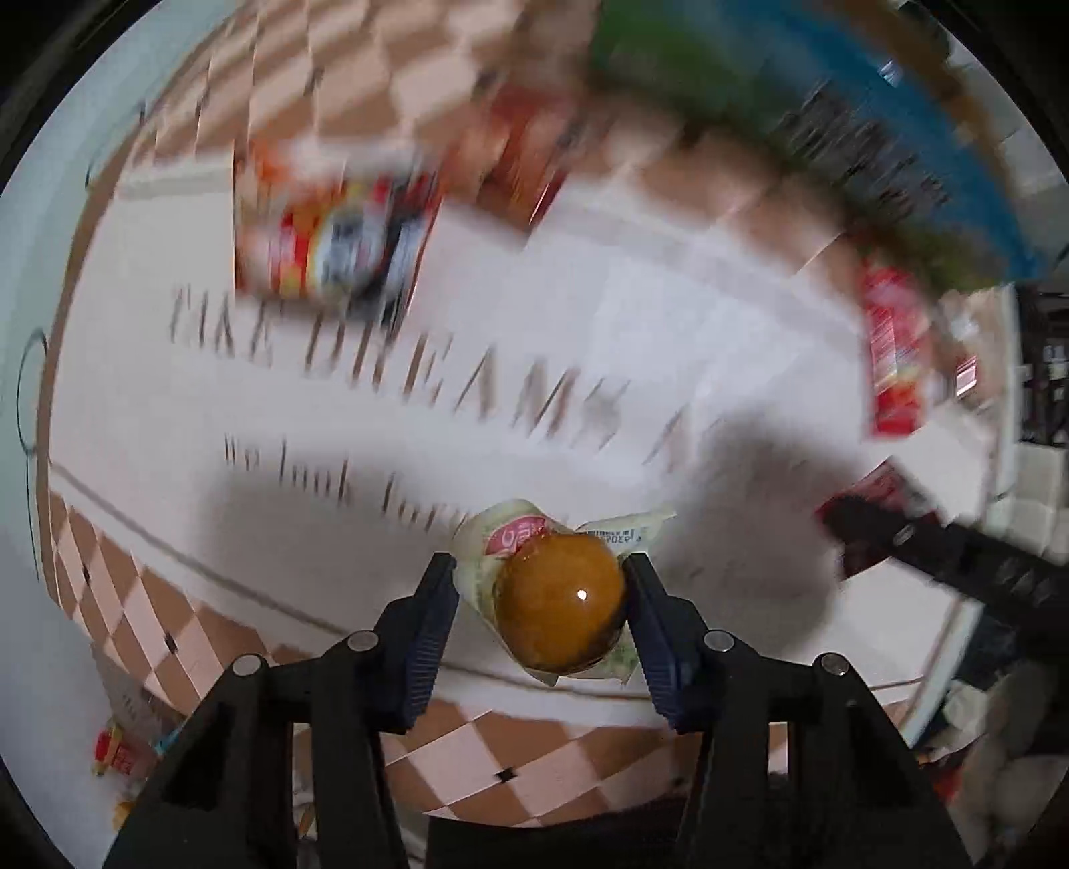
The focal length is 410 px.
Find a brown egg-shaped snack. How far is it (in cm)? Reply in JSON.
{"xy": [558, 592], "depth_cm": 9.3}
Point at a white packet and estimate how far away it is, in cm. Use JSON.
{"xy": [476, 568], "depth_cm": 11.2}
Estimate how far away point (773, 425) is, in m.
0.176
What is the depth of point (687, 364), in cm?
17.0
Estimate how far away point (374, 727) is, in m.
0.055
